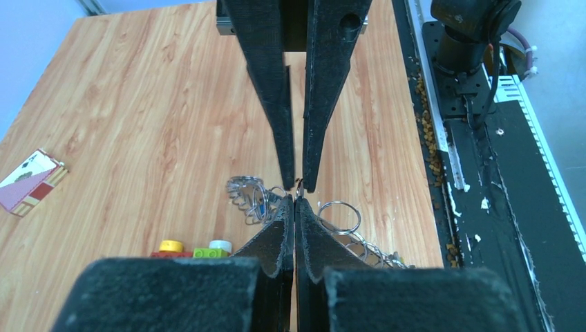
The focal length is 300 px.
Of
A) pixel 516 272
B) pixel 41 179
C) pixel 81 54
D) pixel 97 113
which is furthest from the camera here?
pixel 81 54

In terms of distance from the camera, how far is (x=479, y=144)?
0.39 m

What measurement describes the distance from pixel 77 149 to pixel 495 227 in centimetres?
61.8

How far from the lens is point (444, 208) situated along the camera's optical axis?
1.227 feet

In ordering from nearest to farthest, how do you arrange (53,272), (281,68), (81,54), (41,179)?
(281,68)
(53,272)
(41,179)
(81,54)

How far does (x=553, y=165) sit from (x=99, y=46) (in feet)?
2.68

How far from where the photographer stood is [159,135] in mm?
480

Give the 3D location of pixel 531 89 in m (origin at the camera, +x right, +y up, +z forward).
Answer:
(0.330, 0.112, 0.417)

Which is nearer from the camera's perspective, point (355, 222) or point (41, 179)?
point (355, 222)

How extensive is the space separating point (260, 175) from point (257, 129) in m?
0.08

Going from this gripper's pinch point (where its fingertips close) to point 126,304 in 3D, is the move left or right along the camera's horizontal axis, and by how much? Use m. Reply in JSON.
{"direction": "left", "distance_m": 0.016}

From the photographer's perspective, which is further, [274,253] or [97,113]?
[97,113]

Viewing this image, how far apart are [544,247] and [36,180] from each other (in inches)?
26.47

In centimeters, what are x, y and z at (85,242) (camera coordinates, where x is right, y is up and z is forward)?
(-29.2, -10.1, 40.6)

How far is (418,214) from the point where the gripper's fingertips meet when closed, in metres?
0.26

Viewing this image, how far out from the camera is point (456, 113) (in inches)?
16.16

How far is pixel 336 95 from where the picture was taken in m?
0.12

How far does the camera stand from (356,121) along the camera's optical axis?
436 millimetres

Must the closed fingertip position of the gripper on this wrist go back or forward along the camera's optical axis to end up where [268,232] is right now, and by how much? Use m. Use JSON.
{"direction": "back", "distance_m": 0.049}

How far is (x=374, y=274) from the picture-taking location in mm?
33

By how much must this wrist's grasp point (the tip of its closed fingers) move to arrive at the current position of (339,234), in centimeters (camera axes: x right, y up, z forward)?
(5.1, -6.2, 21.0)

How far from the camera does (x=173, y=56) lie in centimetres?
57.1

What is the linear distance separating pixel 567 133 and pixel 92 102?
2.445ft

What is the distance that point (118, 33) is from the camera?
25.03 inches

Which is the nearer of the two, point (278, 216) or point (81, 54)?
point (278, 216)

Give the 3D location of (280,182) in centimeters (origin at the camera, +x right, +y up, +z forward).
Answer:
(-2.5, -1.8, 40.7)

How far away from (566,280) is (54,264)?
0.61 meters
